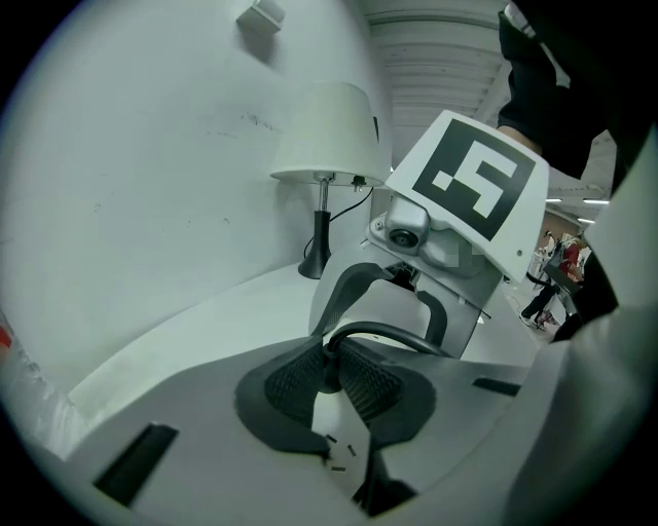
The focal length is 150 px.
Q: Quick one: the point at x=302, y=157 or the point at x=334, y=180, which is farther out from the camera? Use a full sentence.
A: Out of the point at x=334, y=180 and the point at x=302, y=157, the one further from the camera is the point at x=334, y=180.
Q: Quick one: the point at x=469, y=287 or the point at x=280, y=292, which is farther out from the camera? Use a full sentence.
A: Out of the point at x=280, y=292 and the point at x=469, y=287, the one further from the camera is the point at x=280, y=292.
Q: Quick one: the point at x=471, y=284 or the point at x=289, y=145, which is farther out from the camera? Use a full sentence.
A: Out of the point at x=289, y=145 and the point at x=471, y=284, the one further from the camera is the point at x=289, y=145.
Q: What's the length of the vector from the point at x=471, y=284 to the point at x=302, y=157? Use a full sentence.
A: Measured point to point, the point at x=471, y=284 and the point at x=302, y=157 are 9.1 in apart.
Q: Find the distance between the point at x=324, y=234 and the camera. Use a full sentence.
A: In camera coordinates, the point at x=324, y=234 has a depth of 12.7 in.
